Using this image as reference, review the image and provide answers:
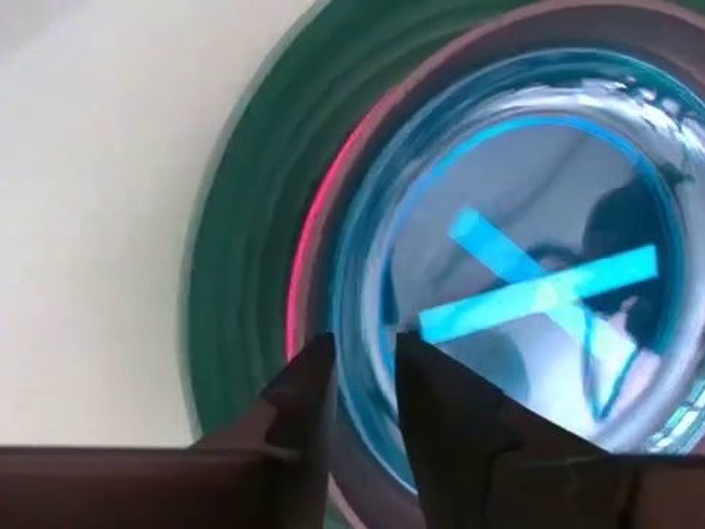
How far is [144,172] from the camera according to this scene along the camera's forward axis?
14.8 cm

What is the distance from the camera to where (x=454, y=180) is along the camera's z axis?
0.530 ft

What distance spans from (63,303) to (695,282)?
22.3 cm

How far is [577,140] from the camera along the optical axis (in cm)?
16.9

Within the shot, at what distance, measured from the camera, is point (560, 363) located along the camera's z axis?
0.578ft

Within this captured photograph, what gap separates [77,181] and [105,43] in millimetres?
43

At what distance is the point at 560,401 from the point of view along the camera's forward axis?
0.583 feet

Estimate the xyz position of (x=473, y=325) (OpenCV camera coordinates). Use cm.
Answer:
(4.1, 2.1, 16.7)

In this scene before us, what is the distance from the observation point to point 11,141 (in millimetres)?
137

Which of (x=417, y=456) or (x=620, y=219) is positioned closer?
(x=417, y=456)

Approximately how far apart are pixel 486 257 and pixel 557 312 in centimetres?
3.4

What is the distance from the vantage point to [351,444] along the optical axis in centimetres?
14.2

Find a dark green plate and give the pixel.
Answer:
(241,252)

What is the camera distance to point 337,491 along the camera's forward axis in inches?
5.41

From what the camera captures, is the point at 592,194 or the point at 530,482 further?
the point at 592,194

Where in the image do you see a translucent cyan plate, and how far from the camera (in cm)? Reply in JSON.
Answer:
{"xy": [550, 279], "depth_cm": 17.2}

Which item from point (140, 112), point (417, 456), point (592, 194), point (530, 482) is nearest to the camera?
point (530, 482)

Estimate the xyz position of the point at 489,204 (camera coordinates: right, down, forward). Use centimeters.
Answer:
(4.6, -2.0, 16.5)

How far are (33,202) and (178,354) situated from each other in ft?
0.219
